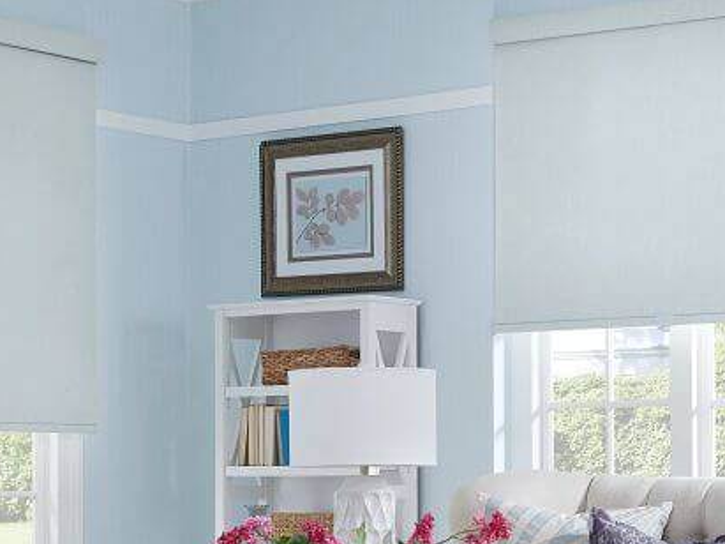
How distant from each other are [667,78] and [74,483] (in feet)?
8.25

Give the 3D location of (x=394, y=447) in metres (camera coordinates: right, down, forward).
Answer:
(0.09, 0.51, 5.79)

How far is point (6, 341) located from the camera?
22.4 ft

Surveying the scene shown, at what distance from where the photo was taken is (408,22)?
7.08 metres

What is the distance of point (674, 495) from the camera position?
542cm

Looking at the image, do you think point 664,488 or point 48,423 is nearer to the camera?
point 664,488

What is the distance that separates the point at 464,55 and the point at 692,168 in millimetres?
985

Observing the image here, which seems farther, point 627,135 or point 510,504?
point 627,135

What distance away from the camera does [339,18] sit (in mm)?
7257

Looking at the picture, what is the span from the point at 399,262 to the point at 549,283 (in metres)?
0.59

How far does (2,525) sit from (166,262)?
1182 mm

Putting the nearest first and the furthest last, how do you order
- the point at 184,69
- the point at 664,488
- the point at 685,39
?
the point at 664,488, the point at 685,39, the point at 184,69

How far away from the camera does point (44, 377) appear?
22.7 ft

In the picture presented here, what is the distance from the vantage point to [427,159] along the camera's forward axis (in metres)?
6.98

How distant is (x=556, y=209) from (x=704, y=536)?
1.68 m

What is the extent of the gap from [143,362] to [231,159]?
32.4 inches

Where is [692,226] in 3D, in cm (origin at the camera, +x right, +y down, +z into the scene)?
(106, -15, 637)

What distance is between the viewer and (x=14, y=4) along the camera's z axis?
7.06 metres

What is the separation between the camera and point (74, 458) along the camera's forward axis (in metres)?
7.14

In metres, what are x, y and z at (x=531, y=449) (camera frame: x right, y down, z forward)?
(0.57, 0.60, 6.74)

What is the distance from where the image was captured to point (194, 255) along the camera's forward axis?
7.59 metres

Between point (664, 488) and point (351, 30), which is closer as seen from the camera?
point (664, 488)

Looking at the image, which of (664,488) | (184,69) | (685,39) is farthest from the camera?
(184,69)
